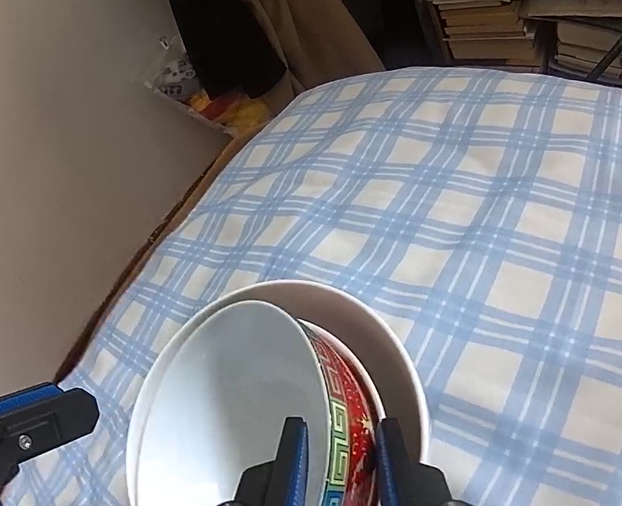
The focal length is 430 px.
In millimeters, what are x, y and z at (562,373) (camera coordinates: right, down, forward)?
(111, 50, 161)

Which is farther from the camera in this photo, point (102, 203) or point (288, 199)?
point (102, 203)

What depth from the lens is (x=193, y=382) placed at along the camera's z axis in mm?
164

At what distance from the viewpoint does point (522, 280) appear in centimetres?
19.9

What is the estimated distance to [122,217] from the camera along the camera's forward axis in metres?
1.064

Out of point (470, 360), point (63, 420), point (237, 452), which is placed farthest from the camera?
point (470, 360)

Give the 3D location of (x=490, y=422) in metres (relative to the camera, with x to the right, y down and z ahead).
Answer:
(0.078, 0.072, 0.164)

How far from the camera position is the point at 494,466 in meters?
0.153

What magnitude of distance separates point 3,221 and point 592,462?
110.5 cm

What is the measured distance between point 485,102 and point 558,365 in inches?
8.99

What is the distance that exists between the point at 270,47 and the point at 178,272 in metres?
0.733

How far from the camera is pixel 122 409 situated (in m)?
0.281

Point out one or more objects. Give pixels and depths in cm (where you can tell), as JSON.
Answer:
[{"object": "glazed bowl", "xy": [236, 408], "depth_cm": 15.9}, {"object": "wider plain white bowl", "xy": [402, 374]}, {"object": "blue-and-cream checked cloth", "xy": [583, 291], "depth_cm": 18.0}]

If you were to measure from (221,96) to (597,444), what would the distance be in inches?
39.80

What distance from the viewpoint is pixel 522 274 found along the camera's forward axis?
7.95 inches

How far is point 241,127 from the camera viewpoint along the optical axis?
104.8 cm

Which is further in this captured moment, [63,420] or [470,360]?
[470,360]

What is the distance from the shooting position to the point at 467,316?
19.9 centimetres
